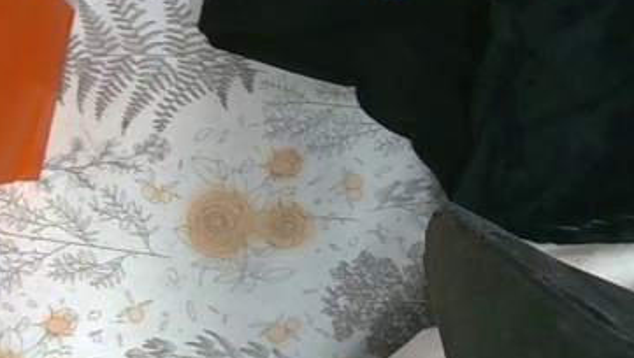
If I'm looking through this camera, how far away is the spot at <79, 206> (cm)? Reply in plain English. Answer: The estimated depth of the spot at <79, 206> from the camera is 46.9 centimetres.
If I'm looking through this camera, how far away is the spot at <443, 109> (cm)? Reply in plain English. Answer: The estimated depth of the spot at <443, 109> from the camera is 46.2 centimetres.
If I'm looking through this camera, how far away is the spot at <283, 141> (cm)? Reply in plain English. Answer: The estimated depth of the spot at <283, 141> from the camera is 48.8 centimetres.
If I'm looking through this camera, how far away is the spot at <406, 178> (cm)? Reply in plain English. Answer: The estimated depth of the spot at <406, 178> from the camera is 49.9 centimetres.
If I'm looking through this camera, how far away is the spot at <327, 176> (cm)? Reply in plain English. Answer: The estimated depth of the spot at <327, 176> from the camera is 49.2 centimetres.
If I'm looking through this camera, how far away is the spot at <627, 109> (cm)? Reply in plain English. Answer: The estimated depth of the spot at <627, 109> from the camera is 34.6 centimetres.
